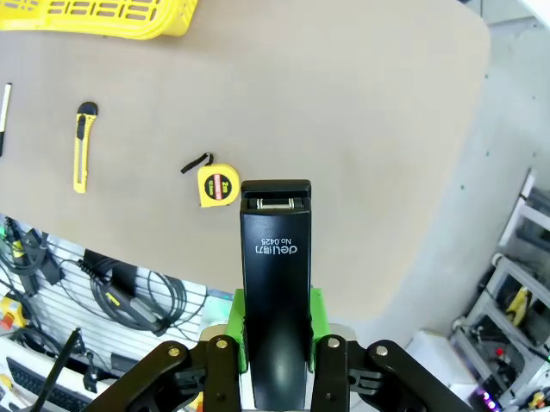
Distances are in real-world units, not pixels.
point-to-point distance pixel [501, 115]–pixel [90, 146]: 157.3 cm
farthest of pixel [510, 58] and pixel [195, 76]: pixel [510, 58]
farther object (pixel [100, 320] | pixel [467, 198]): pixel [467, 198]
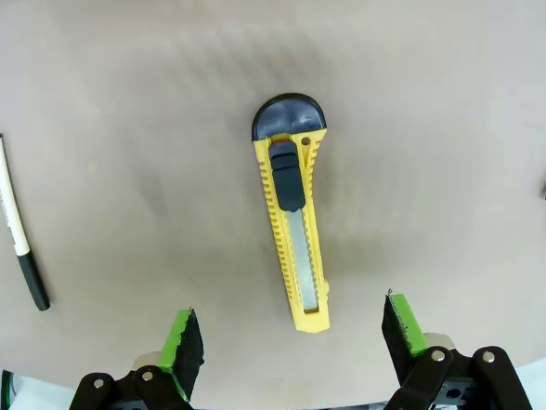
point-to-point distance the yellow box-cutter knife at [292, 228]–pixel [83, 191]: 13.2 cm
farthest of the black cap at [33, 281] and pixel [373, 120]: the black cap at [33, 281]
